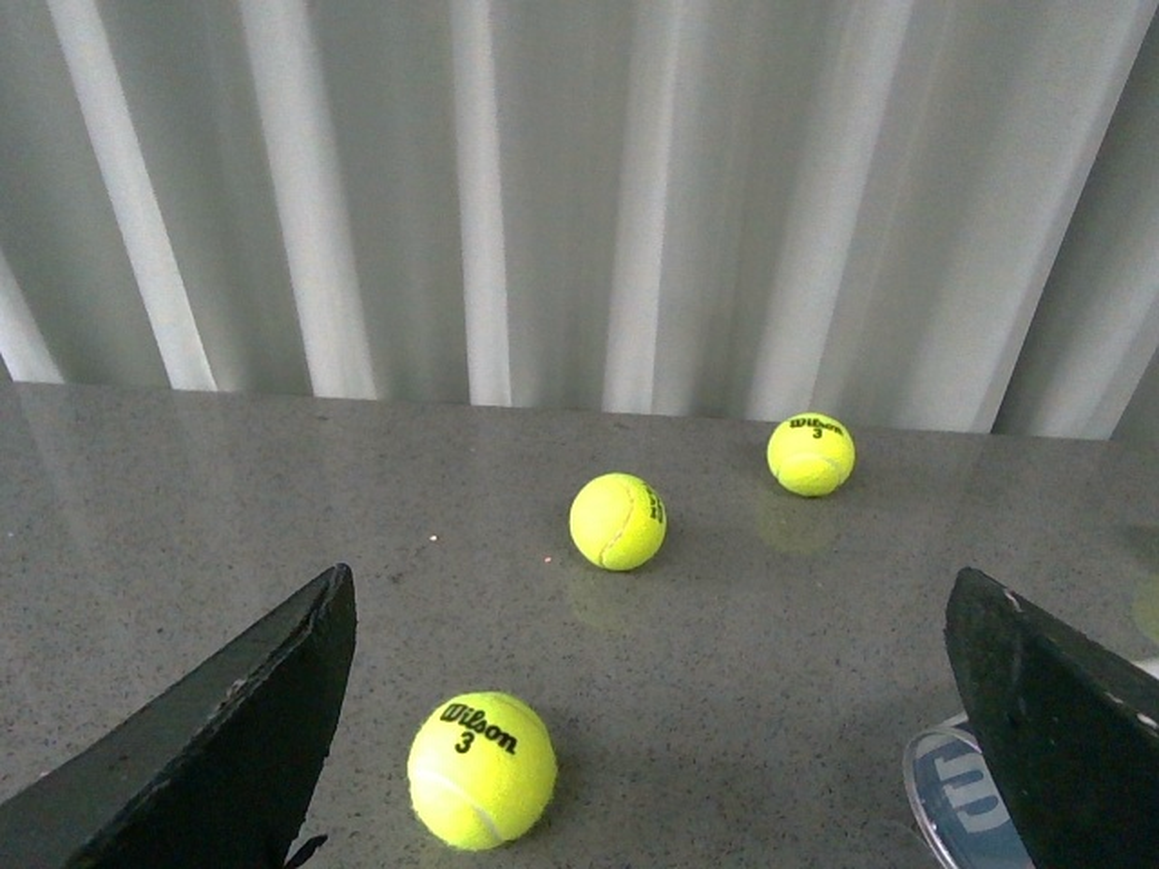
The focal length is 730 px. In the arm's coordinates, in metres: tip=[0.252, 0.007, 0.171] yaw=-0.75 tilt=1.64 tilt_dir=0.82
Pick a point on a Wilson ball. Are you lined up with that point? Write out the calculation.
Wilson ball: pixel (484, 770)
Spot straight below the gripper: below the image
Error right in the image ≈ -0.043 m
Error up in the image ≈ 0.136 m
Image right, in the arm's axes = (cos(yaw), sin(yaw)) = (cos(-0.75), sin(-0.75)) = (0.732, -0.682)
Image up, in the arm's axes = (-sin(yaw), cos(yaw)) = (0.682, 0.732)
Move = error right · image right + error up · image up = -0.043 · (0.732, -0.682) + 0.136 · (0.682, 0.732) = (0.061, 0.129) m
Target = tip + move = (0.252, 0.007) + (0.061, 0.129) = (0.313, 0.136) m
Distance to move = √(0.061² + 0.129²) = 0.143 m
Lined up (within 0.02 m)? 0.143 ≥ 0.02, so no
